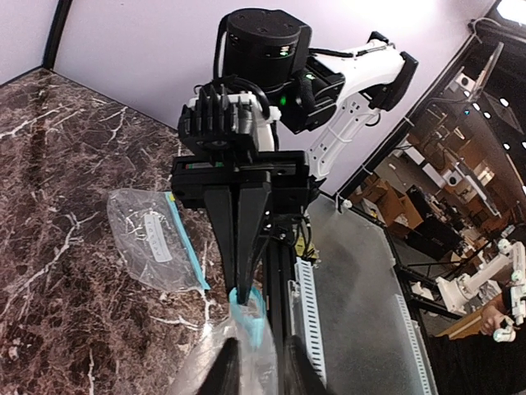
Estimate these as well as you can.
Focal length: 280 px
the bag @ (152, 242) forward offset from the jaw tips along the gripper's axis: 296 millimetres
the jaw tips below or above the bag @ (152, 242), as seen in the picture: below
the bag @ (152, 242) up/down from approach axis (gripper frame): down by 148 millimetres
